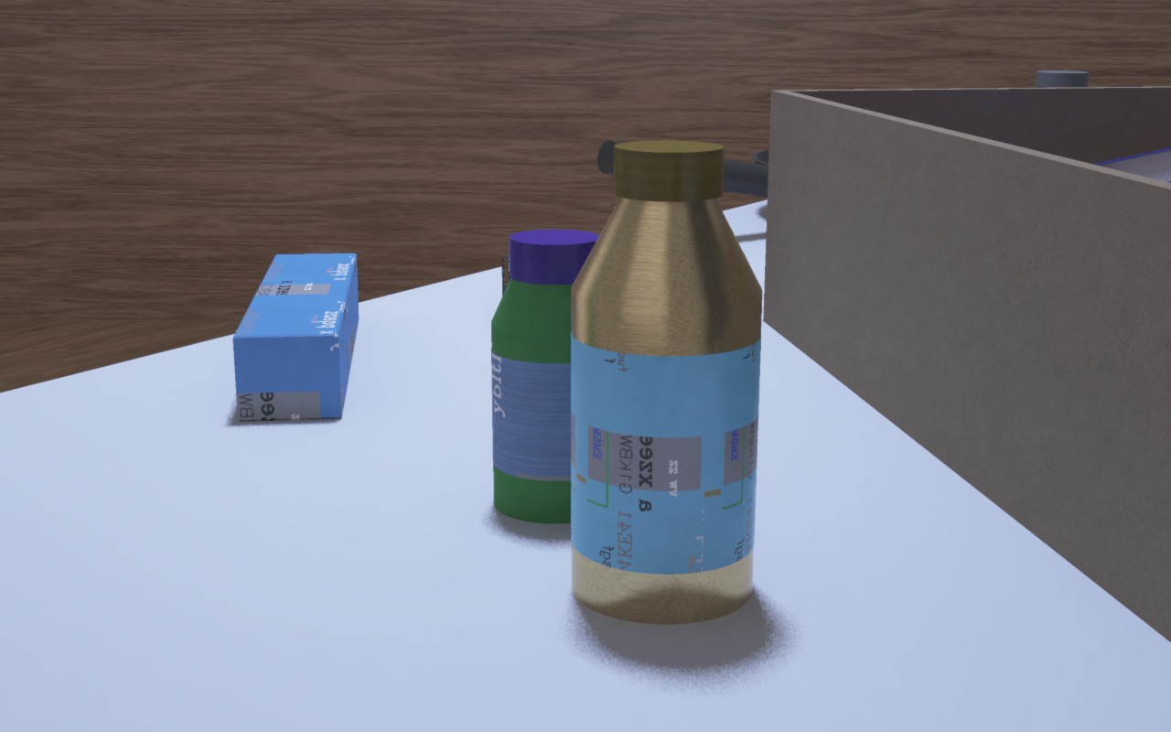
Depth of the box @ <298, 339> from the viewer? A rough figure will do. Use a full sentence.
The box @ <298, 339> is at a depth of 58 centimetres.
how far away is the spot at <1027, 581> from the camera in this shot
A rough figure will do. Use a full sentence.
The camera is separated from the spot at <1027, 581> by 43 centimetres.
Quick one: depth of the bottle @ <535, 375>? A rough figure will do. Use a full sentence.
Along the camera's viewing axis, the bottle @ <535, 375> is 47 centimetres out.
